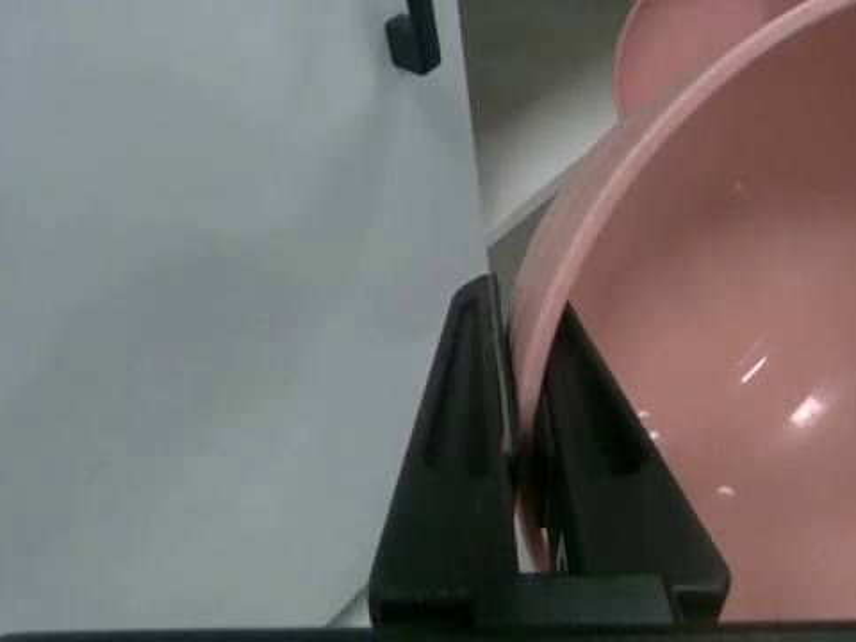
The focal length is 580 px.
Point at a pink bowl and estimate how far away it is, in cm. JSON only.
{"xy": [783, 248], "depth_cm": 14.9}
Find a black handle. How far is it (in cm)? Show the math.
Location: (411, 61)
Opposite edges: (387, 42), (438, 33)
Size in pixels = √((438 - 387)² + (42 - 33)²) = 52 px
Actual size ≈ 2.2 cm
Depth = focal length · actual size / size in pixels = 580 · 2.2 / 52 = 24.5 cm
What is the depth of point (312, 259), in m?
0.283
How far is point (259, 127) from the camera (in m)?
0.224
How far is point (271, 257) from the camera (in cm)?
26.5
